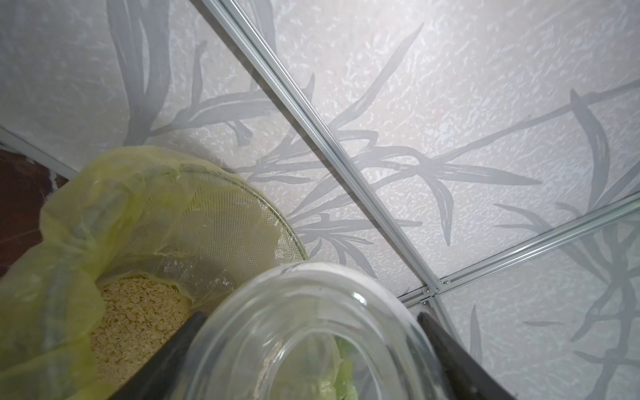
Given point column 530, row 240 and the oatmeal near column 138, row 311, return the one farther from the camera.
point column 530, row 240
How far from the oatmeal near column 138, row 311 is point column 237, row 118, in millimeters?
322 mm
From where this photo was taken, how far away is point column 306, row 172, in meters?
0.46 m
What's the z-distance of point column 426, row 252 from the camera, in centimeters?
64 cm
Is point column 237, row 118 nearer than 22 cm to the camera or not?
no
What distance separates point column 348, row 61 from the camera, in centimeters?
35 cm
